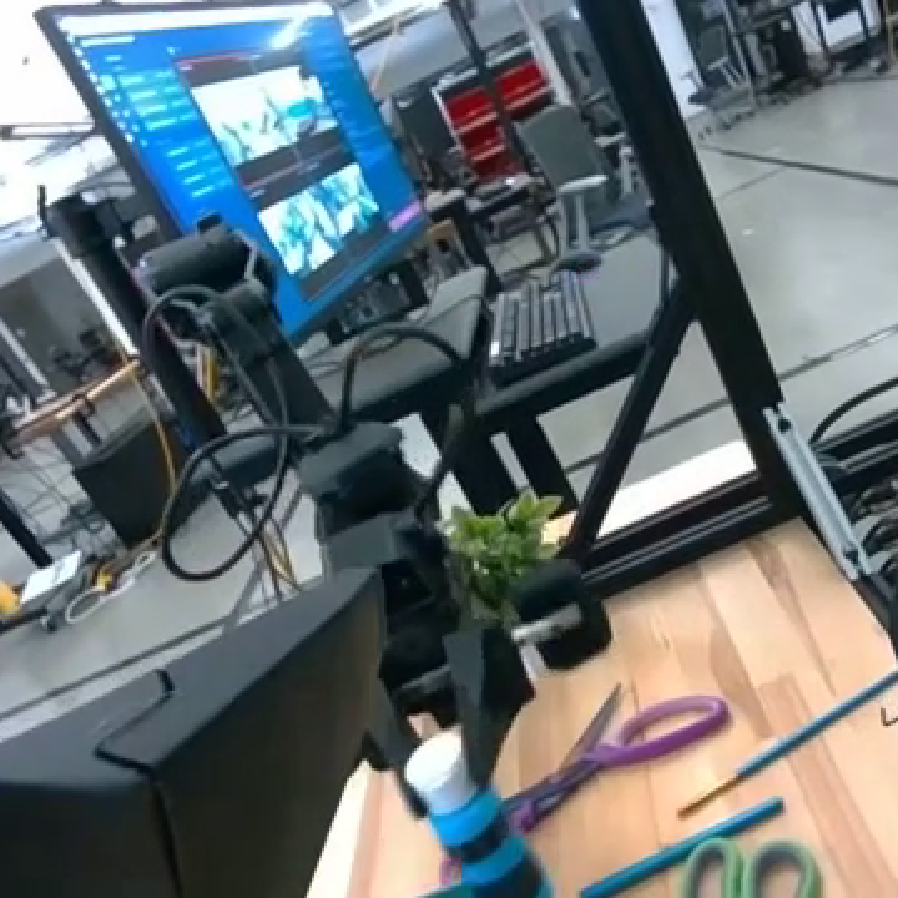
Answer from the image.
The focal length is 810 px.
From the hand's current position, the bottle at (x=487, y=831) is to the left.
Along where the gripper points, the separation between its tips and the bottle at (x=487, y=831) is 187 mm.
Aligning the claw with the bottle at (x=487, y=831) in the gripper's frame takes 47 mm left and 227 mm down.
